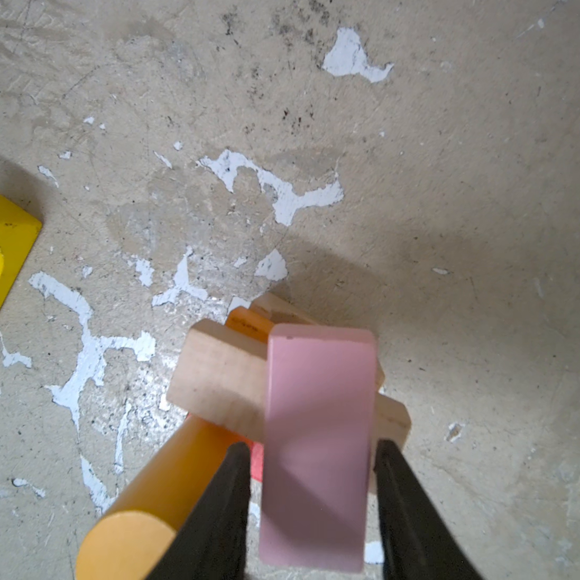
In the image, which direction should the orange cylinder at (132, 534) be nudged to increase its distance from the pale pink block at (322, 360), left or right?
left

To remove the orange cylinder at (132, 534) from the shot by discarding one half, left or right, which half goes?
left

